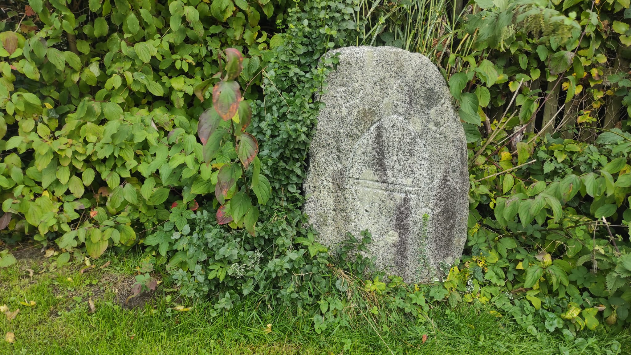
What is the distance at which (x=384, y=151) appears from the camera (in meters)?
2.45

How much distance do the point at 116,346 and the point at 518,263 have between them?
8.22ft

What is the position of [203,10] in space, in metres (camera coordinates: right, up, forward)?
(-0.75, 1.11, 2.63)

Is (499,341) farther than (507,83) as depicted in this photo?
No

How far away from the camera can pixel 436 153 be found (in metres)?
2.42

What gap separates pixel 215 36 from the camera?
2805 mm

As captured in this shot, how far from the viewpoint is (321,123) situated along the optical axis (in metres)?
2.50

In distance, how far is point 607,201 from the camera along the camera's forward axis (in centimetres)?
246

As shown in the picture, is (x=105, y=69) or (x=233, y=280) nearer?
(x=233, y=280)

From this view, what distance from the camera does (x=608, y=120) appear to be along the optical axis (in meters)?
2.86

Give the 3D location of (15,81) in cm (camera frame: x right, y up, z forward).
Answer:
(-223, 72, 294)

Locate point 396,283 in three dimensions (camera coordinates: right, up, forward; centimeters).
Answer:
(51, -66, 249)

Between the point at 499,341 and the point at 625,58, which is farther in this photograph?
the point at 625,58

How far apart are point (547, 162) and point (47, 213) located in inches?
136

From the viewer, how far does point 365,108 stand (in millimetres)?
2438

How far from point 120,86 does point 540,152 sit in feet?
9.87

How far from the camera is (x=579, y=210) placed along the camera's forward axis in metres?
2.89

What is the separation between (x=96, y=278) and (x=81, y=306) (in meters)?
0.28

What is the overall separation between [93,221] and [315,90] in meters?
1.83

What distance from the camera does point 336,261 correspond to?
2547 millimetres

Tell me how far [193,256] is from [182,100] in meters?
1.11
